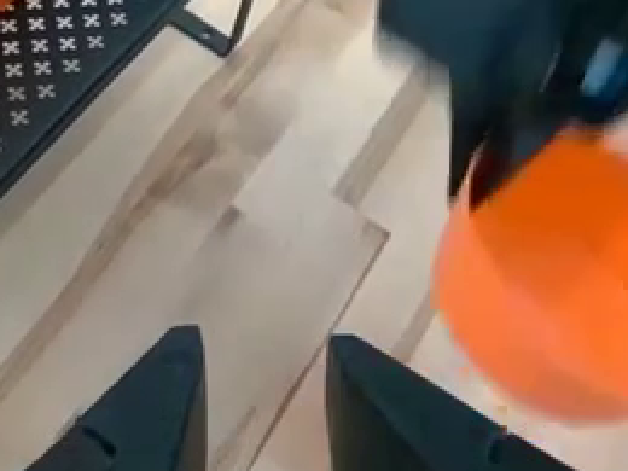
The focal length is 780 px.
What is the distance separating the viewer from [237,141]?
1.544 ft

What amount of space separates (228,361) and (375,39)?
25.1 cm

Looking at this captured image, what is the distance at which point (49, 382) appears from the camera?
37.6 centimetres

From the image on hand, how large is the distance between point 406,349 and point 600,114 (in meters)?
0.209

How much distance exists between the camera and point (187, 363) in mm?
91

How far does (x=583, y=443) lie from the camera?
1.472 feet

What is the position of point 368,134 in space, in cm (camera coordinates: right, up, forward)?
(3.2, 6.4, 50.0)

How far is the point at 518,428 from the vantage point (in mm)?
442

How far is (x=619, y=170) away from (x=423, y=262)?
0.172m

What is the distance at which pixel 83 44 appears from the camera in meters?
0.307

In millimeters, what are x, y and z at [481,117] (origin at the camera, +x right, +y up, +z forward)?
(59, 43, 292)

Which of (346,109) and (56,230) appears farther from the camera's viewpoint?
(346,109)

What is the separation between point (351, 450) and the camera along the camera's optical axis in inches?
3.61

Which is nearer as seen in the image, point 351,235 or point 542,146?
point 542,146

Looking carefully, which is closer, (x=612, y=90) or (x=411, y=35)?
(x=411, y=35)

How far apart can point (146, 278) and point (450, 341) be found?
0.570 ft

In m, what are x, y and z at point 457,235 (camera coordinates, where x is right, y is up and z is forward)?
(0.053, 0.000, 0.309)

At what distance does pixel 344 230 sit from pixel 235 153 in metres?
0.079

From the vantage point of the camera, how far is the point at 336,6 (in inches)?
21.30

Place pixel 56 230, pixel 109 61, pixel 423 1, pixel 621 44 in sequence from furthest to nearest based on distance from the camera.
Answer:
pixel 56 230, pixel 109 61, pixel 621 44, pixel 423 1

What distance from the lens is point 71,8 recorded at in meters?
0.313

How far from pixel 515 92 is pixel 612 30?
0.039m

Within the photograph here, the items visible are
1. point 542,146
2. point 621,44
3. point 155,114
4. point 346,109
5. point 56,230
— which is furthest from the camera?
point 346,109
